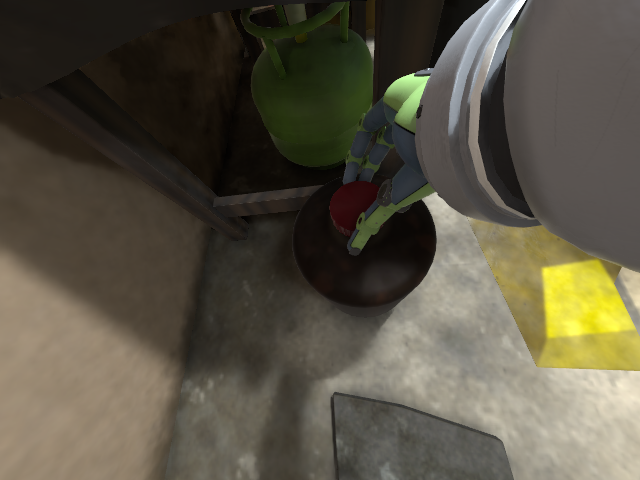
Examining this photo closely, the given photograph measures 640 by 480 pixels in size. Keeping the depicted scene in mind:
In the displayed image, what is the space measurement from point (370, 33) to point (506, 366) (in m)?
1.037

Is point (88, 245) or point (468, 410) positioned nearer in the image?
point (88, 245)

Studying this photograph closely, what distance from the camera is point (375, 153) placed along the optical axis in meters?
0.228

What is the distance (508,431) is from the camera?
0.362 m

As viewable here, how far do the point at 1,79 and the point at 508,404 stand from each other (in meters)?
0.714

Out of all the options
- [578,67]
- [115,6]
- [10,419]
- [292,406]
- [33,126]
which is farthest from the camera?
[292,406]

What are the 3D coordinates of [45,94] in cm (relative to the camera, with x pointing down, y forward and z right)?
(-14.4, 22.6, -27.2)

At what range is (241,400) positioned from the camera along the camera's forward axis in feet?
1.476

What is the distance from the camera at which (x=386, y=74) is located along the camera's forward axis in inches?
8.31

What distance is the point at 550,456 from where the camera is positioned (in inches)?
13.54

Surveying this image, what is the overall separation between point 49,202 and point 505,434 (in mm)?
739

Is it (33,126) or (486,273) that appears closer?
(33,126)

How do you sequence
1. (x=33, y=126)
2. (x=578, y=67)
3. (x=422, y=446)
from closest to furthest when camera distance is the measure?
(x=578, y=67) < (x=33, y=126) < (x=422, y=446)

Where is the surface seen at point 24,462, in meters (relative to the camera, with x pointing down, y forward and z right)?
(0.251, 0.258, -0.334)

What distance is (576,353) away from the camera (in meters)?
0.382

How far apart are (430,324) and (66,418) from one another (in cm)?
56.3

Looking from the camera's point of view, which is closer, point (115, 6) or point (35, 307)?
point (115, 6)

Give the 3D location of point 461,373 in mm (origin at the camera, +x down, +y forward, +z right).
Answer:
(234, 401, 248)

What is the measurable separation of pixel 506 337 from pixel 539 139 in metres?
0.505

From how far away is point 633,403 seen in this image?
1.142ft

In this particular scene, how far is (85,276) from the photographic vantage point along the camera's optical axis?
12.93 inches

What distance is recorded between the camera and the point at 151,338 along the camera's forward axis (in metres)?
0.421

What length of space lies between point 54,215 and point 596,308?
0.851 m
